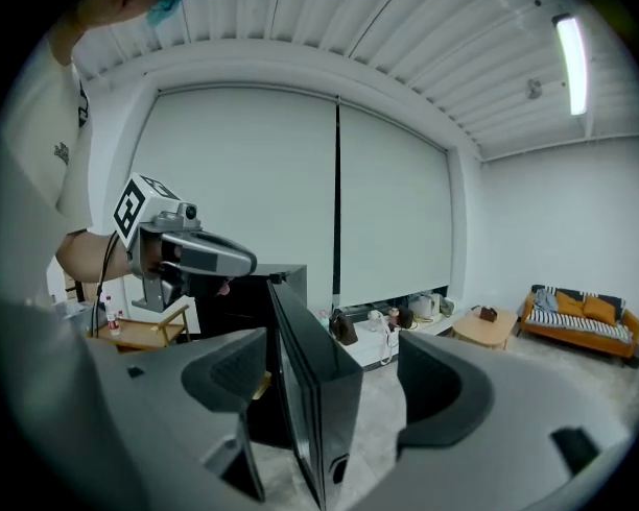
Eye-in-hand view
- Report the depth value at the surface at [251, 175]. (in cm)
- 105.0 cm.
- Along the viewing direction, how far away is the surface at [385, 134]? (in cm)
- 137.6 cm.
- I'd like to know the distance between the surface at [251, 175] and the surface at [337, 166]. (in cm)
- 71.3 cm.
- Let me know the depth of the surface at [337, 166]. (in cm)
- 124.7 cm.
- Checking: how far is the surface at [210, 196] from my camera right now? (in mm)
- 973 mm.
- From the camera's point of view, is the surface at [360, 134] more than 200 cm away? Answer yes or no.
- No.
